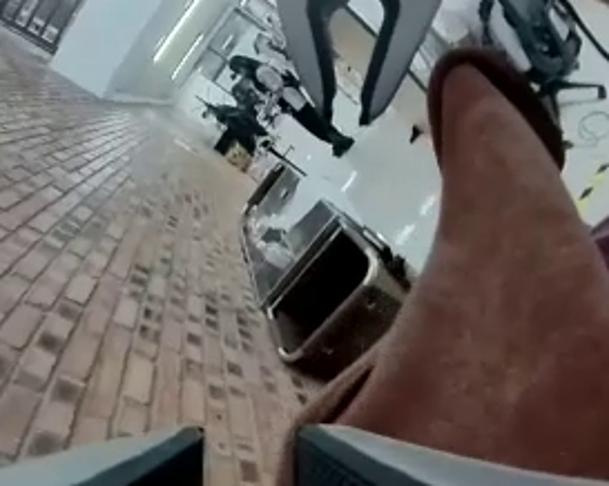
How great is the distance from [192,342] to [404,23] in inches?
31.83

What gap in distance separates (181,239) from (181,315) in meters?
0.52

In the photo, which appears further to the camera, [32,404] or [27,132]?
[27,132]

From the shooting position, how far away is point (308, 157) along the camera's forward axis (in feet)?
14.50

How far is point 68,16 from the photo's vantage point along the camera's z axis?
96.63 inches

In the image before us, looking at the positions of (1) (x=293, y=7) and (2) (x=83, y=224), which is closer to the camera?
(1) (x=293, y=7)

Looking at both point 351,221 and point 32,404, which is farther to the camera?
point 351,221

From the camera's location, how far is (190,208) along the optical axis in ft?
5.77

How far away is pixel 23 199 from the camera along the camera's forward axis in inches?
29.18

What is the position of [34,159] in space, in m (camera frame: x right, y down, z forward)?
(-0.945, -0.321, 0.963)

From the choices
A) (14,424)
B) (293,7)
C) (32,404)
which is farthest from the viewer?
(32,404)

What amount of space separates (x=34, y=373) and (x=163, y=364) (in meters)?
0.28

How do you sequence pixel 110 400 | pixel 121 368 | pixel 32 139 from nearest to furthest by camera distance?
1. pixel 110 400
2. pixel 121 368
3. pixel 32 139

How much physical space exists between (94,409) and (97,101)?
2.93 m

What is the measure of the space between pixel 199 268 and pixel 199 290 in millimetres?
158

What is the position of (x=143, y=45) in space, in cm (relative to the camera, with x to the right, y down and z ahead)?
(-154.2, -202.3, 290.4)

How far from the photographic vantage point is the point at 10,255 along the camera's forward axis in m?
0.56

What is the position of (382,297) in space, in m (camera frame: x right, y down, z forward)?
(0.232, 0.159, 0.983)

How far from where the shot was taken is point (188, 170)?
251.3 cm

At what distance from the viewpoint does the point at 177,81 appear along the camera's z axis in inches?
189.38

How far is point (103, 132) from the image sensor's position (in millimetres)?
1822

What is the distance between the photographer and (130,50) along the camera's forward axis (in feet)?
8.68

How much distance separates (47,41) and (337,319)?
143.06 inches
